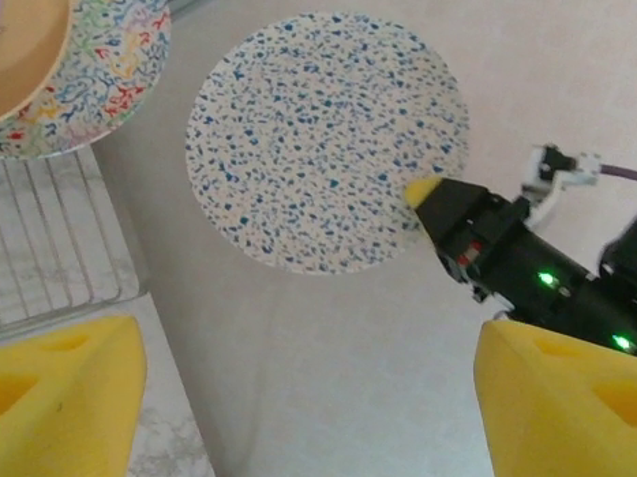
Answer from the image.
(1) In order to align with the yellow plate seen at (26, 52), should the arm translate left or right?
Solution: Left
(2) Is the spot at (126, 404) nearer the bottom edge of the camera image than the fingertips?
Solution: Yes
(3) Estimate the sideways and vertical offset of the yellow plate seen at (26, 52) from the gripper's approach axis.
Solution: Left: 232 mm; down: 48 mm
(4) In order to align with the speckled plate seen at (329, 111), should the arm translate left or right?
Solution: Right
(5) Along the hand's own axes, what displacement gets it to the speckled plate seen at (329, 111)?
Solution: Right: 14 mm; down: 115 mm; forward: 393 mm
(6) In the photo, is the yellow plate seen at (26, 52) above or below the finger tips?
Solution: Above
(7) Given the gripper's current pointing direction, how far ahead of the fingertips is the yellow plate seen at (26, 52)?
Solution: 351 mm
